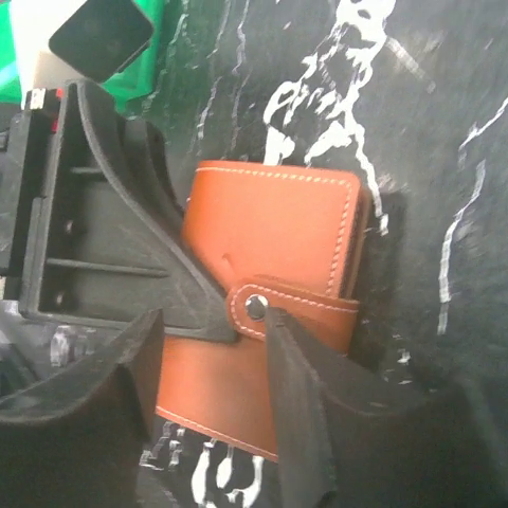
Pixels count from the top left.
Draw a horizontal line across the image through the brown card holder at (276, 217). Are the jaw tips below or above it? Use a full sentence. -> In the image, the jaw tips are below the brown card holder at (276, 217).
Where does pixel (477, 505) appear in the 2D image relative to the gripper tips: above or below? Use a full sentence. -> In the 2D image, pixel (477, 505) is below the gripper tips.
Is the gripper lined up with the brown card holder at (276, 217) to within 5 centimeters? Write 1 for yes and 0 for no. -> 1
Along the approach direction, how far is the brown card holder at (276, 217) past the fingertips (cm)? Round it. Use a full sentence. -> Moving straight along its axis, the tool tip reaches the level of the brown card holder at (276, 217) after 4 centimeters.
